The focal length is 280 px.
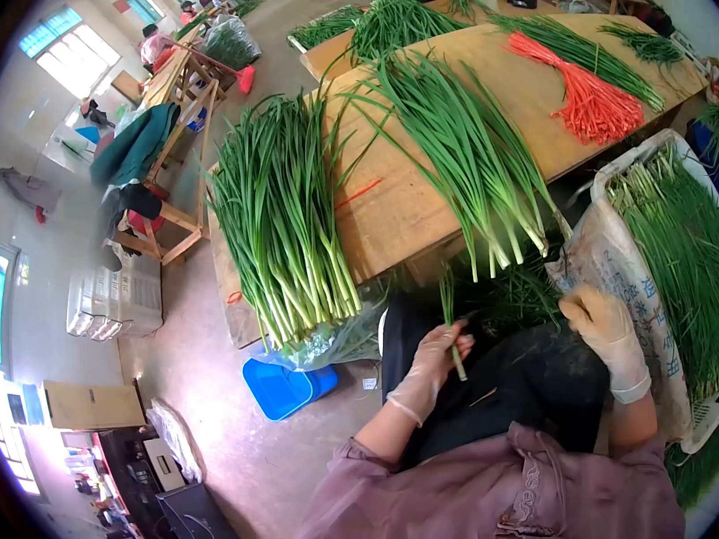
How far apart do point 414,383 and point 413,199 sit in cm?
27.2

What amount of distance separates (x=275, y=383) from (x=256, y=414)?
26.8cm

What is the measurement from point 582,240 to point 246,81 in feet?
7.303

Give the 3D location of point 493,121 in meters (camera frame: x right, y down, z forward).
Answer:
(0.213, -0.240, 0.360)

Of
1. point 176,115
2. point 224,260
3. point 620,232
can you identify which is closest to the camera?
point 620,232

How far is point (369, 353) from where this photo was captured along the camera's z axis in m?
0.732

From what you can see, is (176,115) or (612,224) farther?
(176,115)

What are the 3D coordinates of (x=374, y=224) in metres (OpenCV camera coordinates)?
(0.022, -0.066, 0.400)

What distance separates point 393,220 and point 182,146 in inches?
85.08

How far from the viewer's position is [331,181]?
1.373ft

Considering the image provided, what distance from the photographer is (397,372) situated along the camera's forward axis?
501mm

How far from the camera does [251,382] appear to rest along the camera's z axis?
0.840 meters

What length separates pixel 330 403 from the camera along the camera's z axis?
0.928m

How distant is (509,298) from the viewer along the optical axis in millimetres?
708

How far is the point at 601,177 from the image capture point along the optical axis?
0.335m

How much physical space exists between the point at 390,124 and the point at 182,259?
1.492 metres

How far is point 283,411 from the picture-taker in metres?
0.843

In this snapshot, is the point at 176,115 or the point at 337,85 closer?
the point at 337,85

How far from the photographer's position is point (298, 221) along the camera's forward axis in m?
0.365

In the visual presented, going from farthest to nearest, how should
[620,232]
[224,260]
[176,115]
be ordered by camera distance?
[176,115], [224,260], [620,232]

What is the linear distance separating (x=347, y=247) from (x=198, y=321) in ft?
3.993

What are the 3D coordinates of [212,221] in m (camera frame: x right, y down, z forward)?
(-0.313, -0.098, 0.522)

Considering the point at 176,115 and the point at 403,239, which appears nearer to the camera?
the point at 403,239
